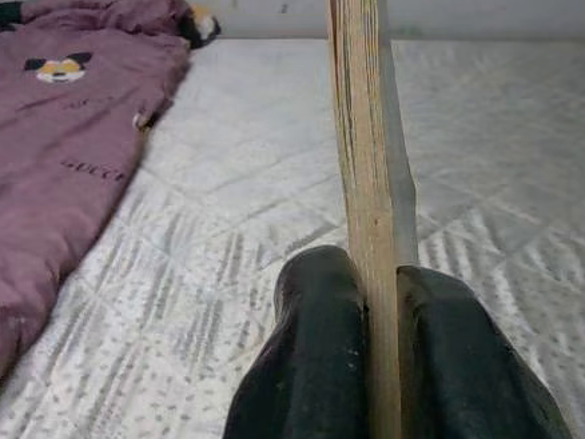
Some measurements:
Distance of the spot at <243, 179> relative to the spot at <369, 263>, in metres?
About 0.743 metres, straight-line.
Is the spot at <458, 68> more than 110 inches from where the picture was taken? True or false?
false
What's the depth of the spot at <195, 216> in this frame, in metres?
Approximately 0.754 metres.
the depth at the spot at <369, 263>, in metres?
Roughly 0.092 metres.
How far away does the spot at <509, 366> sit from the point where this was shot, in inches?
Its depth is about 2.5 inches.
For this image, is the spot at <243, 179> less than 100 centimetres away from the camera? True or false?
true
